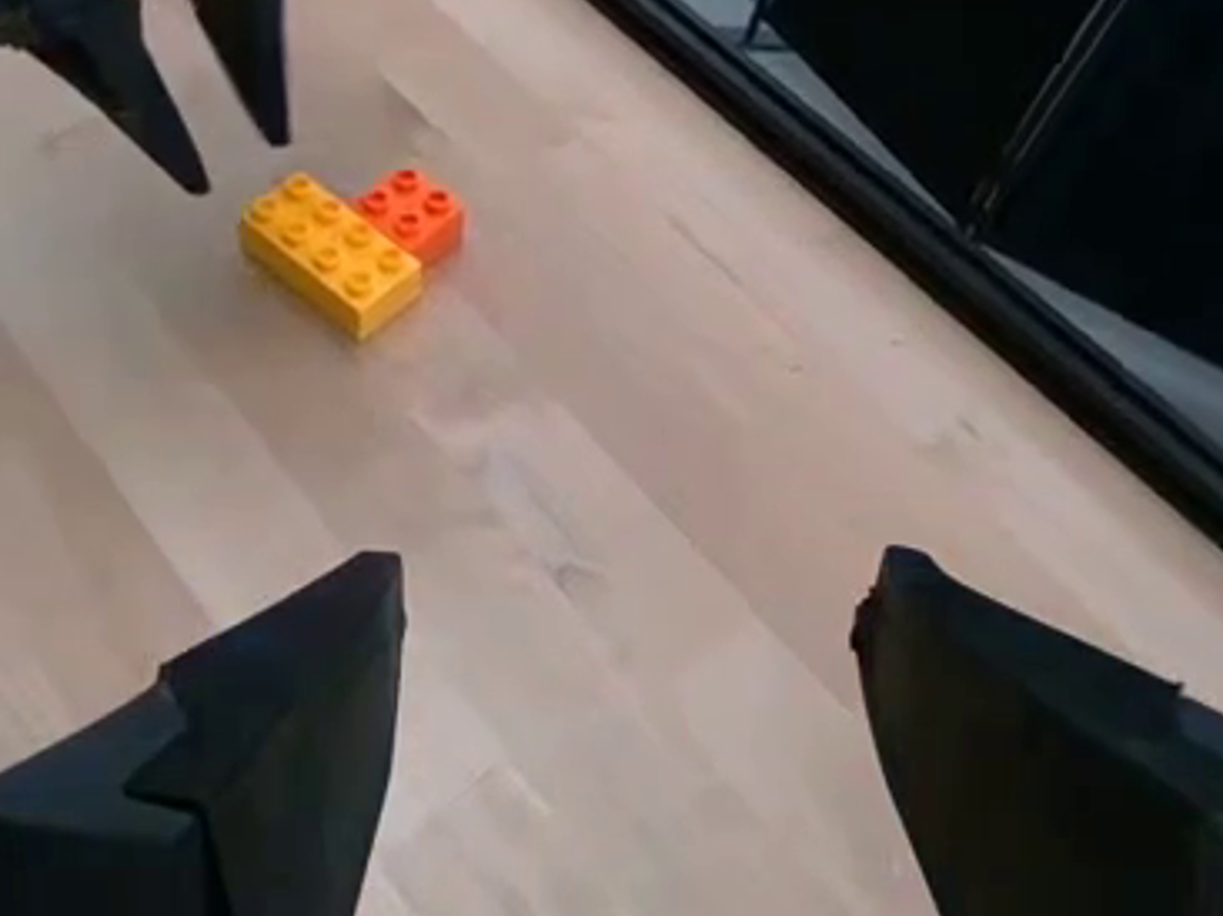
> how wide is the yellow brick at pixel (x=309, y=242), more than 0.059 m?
No
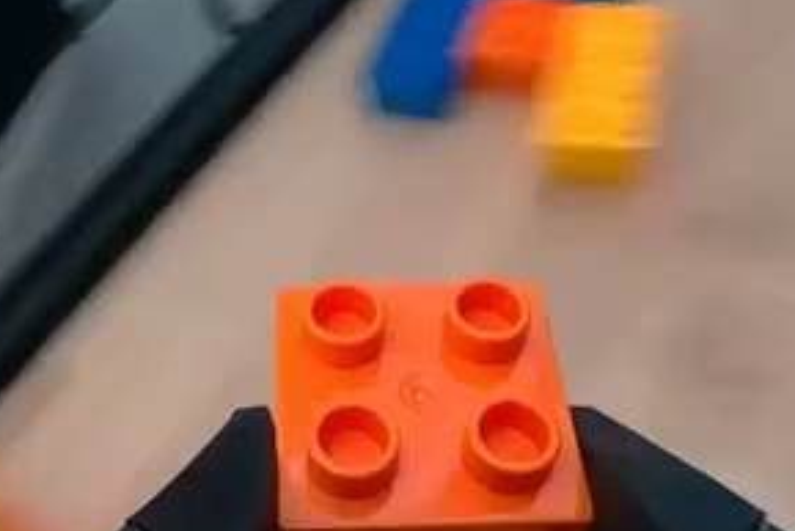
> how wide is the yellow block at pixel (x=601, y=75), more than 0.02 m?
Yes
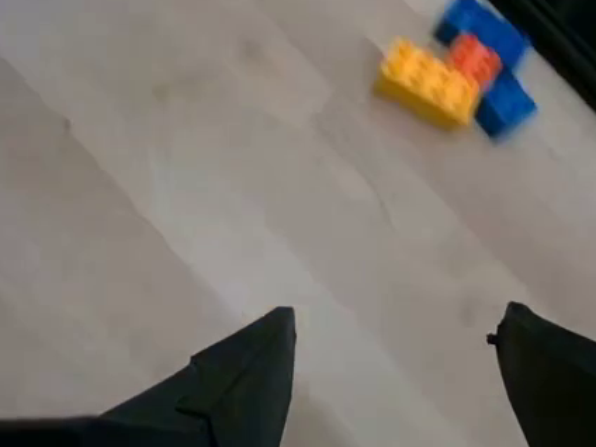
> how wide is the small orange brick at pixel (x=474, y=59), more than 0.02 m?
Yes
